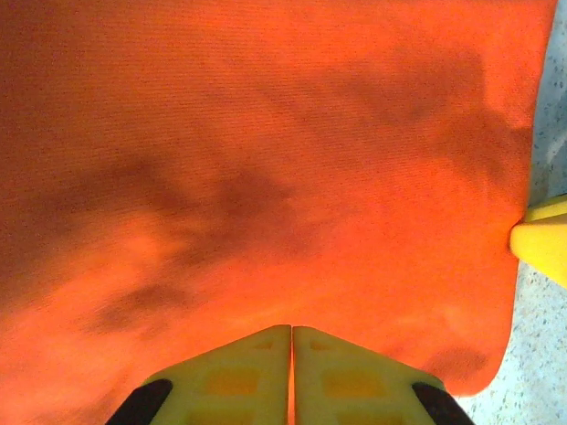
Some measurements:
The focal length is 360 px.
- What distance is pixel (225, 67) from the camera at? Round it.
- Approximately 12 cm.
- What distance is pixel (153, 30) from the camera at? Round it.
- Approximately 11 cm.
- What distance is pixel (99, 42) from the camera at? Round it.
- Approximately 11 cm.
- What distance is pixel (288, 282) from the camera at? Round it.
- Approximately 14 cm.
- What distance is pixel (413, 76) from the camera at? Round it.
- Approximately 15 cm.
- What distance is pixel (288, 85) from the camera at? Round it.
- Approximately 13 cm.
